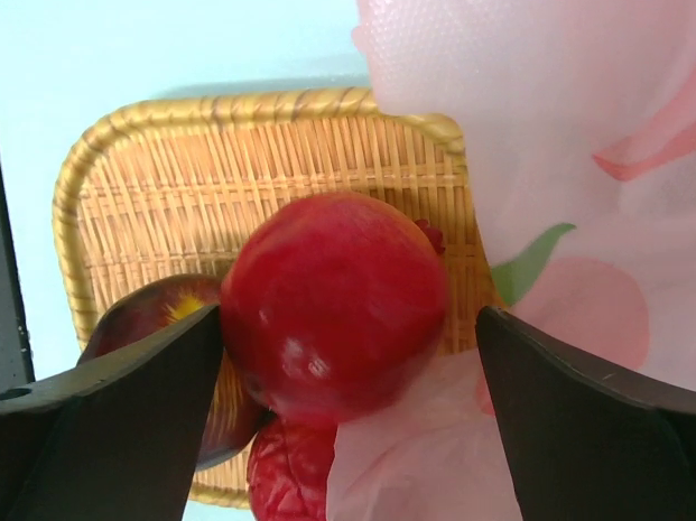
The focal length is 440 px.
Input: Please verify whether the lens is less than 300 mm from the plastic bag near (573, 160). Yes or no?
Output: Yes.
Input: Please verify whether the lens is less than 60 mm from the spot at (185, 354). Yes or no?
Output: No.
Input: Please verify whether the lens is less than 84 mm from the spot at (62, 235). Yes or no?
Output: No.
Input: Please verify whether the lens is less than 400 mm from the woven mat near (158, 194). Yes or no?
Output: Yes.
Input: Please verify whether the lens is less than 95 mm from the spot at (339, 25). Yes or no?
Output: No.
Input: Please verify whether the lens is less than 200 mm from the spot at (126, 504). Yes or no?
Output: Yes.
